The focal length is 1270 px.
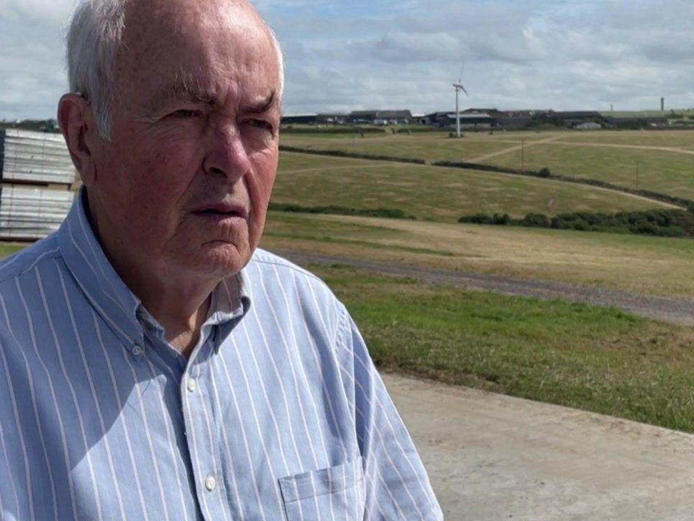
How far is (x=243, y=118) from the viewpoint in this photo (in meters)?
2.02

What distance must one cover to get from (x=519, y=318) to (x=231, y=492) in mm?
11902

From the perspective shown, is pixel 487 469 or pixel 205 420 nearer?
pixel 205 420

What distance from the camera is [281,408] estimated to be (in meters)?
2.13

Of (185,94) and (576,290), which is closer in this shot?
(185,94)

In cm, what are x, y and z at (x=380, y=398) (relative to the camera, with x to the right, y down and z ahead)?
(6, 25, 234)

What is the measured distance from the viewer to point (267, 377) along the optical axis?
2.15 metres

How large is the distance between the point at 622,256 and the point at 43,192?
1520 cm

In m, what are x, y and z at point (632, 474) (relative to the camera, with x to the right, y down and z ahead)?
(1.33, 1.00, 5.93)

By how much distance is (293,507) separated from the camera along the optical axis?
205 cm

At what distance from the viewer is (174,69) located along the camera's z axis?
1954mm

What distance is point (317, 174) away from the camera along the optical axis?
68.8m

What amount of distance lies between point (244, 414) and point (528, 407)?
5.54 meters

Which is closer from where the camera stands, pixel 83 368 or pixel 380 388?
pixel 83 368

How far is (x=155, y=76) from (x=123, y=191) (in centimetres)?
19

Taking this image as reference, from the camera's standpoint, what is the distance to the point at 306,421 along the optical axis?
2171 millimetres

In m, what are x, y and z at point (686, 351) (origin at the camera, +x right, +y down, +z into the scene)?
(3.19, 0.86, 11.89)

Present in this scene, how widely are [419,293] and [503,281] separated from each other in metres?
5.51

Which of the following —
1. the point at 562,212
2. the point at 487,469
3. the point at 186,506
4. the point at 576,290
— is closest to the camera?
the point at 186,506

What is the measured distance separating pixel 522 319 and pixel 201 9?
11820 mm

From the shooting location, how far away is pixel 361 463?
2.25 meters

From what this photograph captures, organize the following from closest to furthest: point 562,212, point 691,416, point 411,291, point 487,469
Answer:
point 487,469, point 691,416, point 411,291, point 562,212

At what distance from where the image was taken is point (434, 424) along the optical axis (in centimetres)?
699
